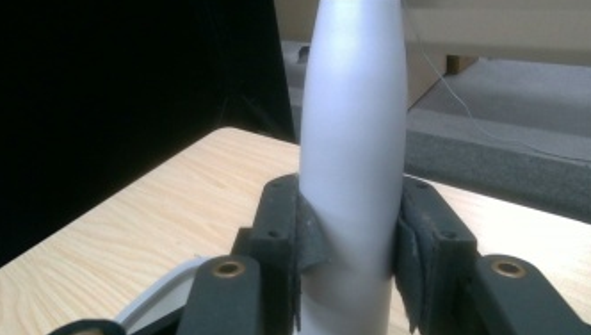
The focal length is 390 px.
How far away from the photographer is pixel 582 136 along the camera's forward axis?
138.5 cm

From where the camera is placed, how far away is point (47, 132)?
821mm

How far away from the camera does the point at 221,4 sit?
108.4 centimetres

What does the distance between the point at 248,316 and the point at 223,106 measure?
118.1 cm

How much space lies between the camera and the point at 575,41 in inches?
45.81

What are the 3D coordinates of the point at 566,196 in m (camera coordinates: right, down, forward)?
(0.842, 0.091, 1.160)

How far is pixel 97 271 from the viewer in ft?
1.264

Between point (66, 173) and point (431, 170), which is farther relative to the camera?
point (431, 170)

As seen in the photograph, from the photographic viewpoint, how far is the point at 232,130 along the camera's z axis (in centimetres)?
57.7

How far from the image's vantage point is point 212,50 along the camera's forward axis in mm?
1114

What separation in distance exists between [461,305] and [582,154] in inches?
62.05

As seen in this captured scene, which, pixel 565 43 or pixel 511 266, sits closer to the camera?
pixel 511 266

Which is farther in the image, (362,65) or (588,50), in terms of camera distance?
(588,50)

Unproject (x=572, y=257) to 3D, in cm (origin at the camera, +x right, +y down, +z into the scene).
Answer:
(22.6, 7.3, 30.3)

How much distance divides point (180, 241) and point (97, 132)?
0.624 m

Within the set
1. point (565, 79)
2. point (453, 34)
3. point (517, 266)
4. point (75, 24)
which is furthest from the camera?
point (565, 79)

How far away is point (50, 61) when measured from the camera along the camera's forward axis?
80.1 cm

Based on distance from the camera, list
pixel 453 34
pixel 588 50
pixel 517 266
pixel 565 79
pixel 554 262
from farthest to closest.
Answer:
pixel 565 79, pixel 453 34, pixel 588 50, pixel 554 262, pixel 517 266

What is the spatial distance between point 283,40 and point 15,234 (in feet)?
4.489

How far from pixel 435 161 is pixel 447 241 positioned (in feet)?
4.682

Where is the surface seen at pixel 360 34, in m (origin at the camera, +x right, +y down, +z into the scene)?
(0.014, -0.028, 0.081)

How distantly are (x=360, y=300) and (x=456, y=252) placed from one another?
27 millimetres

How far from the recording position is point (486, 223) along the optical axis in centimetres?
34.8
